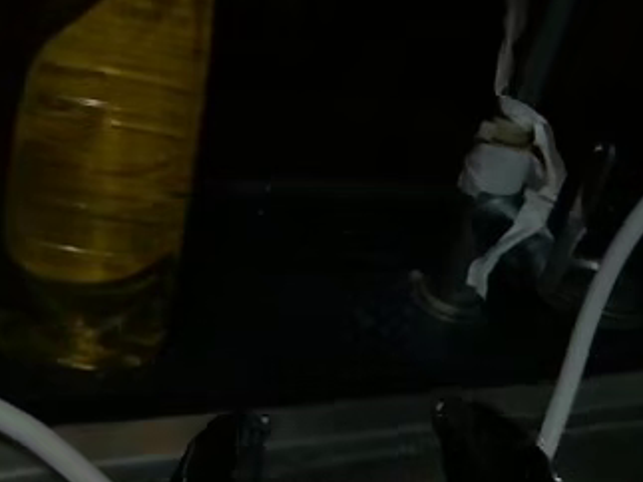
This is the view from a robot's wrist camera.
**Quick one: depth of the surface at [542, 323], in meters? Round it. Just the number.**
0.48

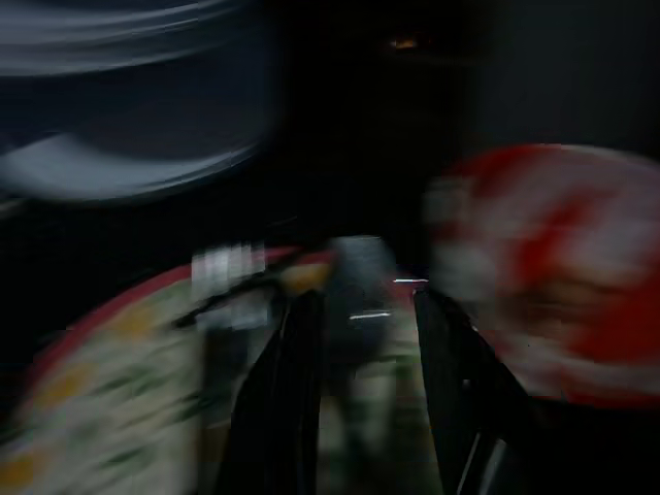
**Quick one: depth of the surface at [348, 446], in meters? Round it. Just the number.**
0.16

